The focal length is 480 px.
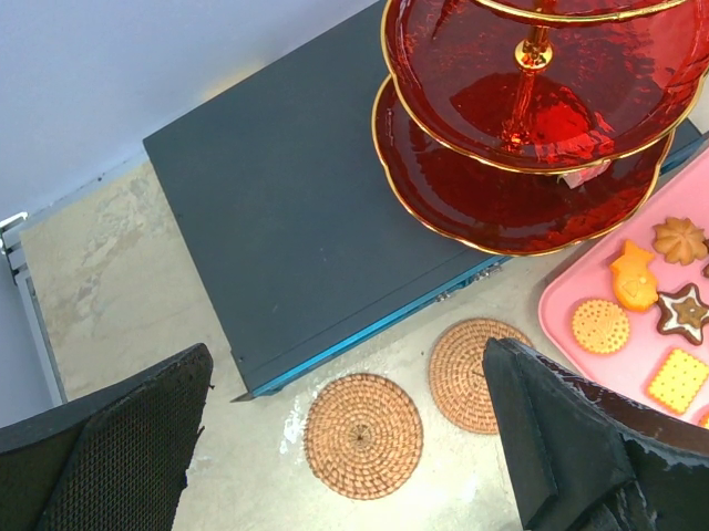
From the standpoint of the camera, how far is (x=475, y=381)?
41.0 cm

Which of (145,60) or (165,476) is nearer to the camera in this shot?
(165,476)

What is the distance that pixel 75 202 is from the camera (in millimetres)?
553

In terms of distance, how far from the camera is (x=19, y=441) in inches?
3.02

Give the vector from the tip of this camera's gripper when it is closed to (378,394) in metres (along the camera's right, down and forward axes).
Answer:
(0.021, 0.089, 0.278)

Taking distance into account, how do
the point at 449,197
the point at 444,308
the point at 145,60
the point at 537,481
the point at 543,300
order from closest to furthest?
1. the point at 537,481
2. the point at 449,197
3. the point at 543,300
4. the point at 444,308
5. the point at 145,60

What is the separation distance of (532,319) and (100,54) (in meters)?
0.47

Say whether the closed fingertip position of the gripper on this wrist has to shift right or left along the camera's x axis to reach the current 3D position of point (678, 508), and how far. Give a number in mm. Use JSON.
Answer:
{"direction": "right", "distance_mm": 39}

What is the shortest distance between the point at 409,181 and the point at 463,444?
0.23 meters

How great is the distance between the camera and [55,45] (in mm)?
433

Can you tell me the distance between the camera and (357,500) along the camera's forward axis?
0.41 meters

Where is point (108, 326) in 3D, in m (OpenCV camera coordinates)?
(-0.255, 0.064, 0.506)

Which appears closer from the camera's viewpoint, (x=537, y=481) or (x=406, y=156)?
(x=537, y=481)

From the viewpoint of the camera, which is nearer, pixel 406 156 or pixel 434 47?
pixel 434 47

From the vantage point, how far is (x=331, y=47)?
1.564 ft

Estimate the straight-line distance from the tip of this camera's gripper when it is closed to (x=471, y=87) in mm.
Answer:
211

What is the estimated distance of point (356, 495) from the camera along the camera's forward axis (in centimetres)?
41.0

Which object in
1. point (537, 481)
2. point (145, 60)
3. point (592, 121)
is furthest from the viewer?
point (145, 60)

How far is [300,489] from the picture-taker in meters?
0.42

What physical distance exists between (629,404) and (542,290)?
35.3 cm

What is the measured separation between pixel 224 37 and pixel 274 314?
11.59 inches

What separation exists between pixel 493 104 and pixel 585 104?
0.186ft

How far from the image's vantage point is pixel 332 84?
466 mm

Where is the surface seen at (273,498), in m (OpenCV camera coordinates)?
(-0.073, 0.210, 0.429)

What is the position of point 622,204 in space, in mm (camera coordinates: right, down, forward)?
(204, -47, 350)

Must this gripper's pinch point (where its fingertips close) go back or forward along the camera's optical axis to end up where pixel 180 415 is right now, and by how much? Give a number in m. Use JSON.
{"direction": "back", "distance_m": 0.024}

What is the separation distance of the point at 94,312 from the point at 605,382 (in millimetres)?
504
